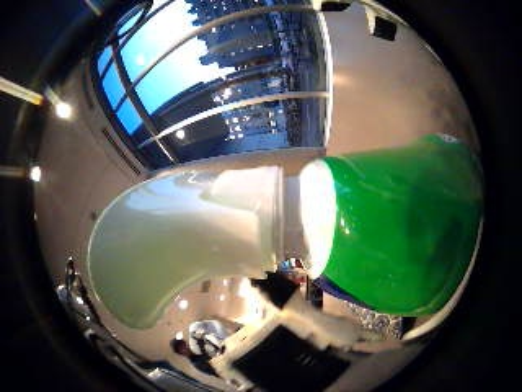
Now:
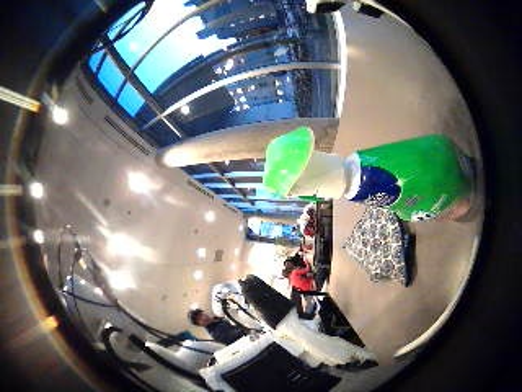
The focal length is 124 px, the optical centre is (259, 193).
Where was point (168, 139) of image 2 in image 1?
[161, 162]
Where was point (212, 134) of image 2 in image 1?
[204, 161]
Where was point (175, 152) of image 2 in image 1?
[166, 175]
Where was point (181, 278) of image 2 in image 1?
[165, 305]
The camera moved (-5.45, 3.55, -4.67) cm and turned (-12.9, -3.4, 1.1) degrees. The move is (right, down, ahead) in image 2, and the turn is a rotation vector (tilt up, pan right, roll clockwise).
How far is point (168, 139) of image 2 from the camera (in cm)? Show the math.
In image 1: (161, 162)
Lens distortion: too large to triangulate
Estimated depth ≈ 255.6 cm
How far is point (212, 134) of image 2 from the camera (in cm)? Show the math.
In image 1: (204, 161)
Lens distortion: too large to triangulate
Estimated depth ≈ 192.2 cm
